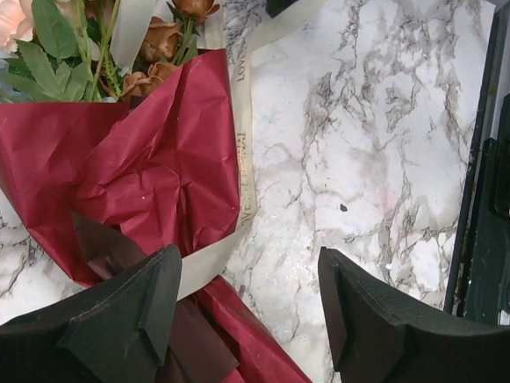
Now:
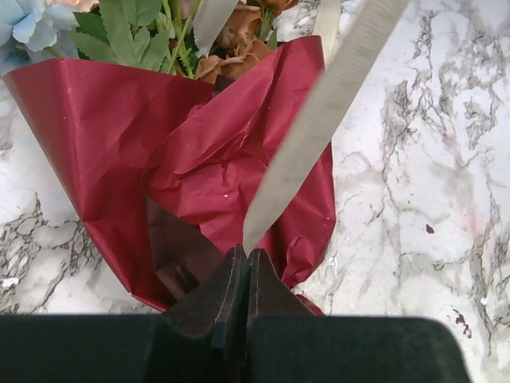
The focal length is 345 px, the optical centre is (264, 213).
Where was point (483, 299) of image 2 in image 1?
[388, 265]
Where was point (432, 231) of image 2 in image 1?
[345, 209]
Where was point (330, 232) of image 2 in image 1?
[233, 220]
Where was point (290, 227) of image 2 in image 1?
[198, 218]
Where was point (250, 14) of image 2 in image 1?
[168, 30]
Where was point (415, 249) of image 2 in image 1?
[329, 225]
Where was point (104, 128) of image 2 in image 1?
[36, 152]
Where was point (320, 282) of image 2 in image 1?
[241, 259]
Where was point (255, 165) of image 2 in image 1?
[164, 171]
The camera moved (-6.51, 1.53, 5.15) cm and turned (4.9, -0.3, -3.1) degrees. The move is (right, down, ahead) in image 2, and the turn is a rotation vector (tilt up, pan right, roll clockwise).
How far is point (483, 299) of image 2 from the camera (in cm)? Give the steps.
Same point in image 1: (388, 265)
Lens distortion: small
Without the rotation = (388, 265) rotated by (-4.9, 0.3, 3.1) degrees = (388, 303)
Shift in x = 388 − 483 = -95 px
Pixels from centre = 388 − 264 = 124 px
Depth = (focal length × move right − pixels from centre × move ahead) ÷ shift = (345 × (-6.51) − 124 × 5.15) ÷ (-95) = (-2245.95 − 638.6) ÷ (-95) = -2884.55 ÷ (-95) = 30.4 cm
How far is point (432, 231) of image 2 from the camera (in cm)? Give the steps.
Same point in image 1: (345, 209)
Lens distortion: small
Without the rotation = (345, 209) rotated by (-4.9, 0.3, 3.1) degrees = (346, 243)
Shift in x = 346 − 432 = -86 px
Pixels from centre = 346 − 264 = 82 px
Depth = (focal length × move right − pixels from centre × move ahead) ÷ shift = (345 × (-6.51) − 82 × 5.15) ÷ (-86) = (-2245.95 − 422.3) ÷ (-86) = -2668.25 ÷ (-86) = 31.0 cm
